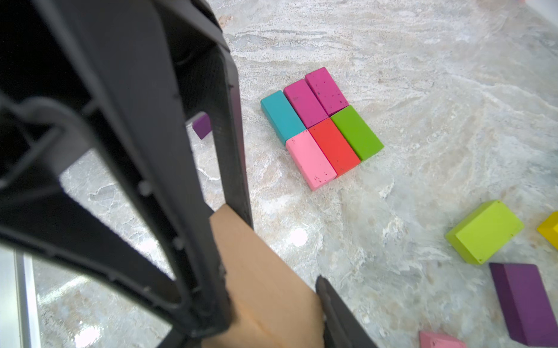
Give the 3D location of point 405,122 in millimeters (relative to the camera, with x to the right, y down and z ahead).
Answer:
(153, -59, 253)

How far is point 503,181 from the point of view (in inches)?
9.14

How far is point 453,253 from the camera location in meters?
0.21

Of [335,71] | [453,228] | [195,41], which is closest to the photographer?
[195,41]

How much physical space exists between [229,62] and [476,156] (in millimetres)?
295

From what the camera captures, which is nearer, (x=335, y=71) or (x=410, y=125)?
(x=410, y=125)

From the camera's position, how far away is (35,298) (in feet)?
0.64

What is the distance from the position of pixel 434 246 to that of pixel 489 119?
16.6 centimetres

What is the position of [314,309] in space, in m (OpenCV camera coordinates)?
(0.013, 0.048, 0.077)

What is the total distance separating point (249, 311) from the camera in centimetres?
5.9

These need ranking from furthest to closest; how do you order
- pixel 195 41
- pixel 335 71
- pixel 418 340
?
pixel 335 71, pixel 418 340, pixel 195 41

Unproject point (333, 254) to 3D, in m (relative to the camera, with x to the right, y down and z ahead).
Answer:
(0.055, 0.077, 0.210)

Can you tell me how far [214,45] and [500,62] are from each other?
385 millimetres

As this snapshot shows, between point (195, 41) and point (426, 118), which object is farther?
point (426, 118)

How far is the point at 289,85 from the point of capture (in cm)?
26.9

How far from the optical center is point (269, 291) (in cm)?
6.8

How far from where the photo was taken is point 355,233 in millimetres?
216

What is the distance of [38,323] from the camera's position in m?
0.19

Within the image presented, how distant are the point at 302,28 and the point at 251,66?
9.6cm

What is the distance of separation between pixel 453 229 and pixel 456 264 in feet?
0.10

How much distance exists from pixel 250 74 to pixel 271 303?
0.886ft

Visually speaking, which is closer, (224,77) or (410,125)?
(224,77)

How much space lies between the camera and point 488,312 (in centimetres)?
19.7
